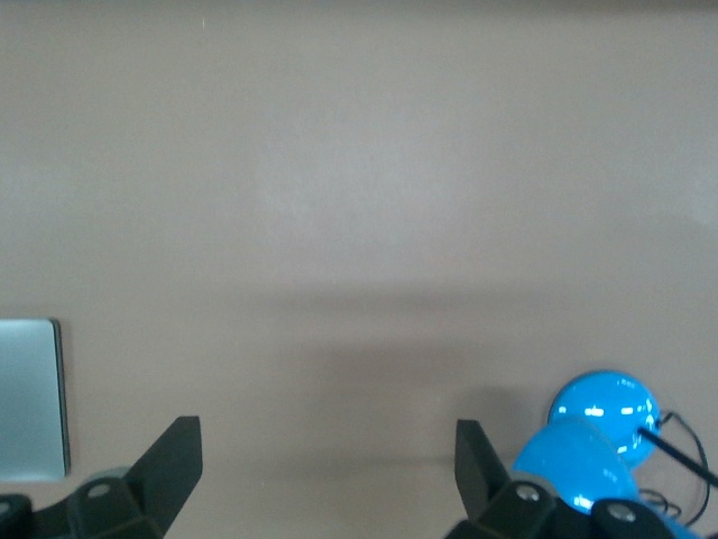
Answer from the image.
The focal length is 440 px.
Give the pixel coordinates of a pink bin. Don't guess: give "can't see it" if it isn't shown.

can't see it

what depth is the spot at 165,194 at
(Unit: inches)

21.3 inches

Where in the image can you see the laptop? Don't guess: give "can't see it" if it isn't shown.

31,399

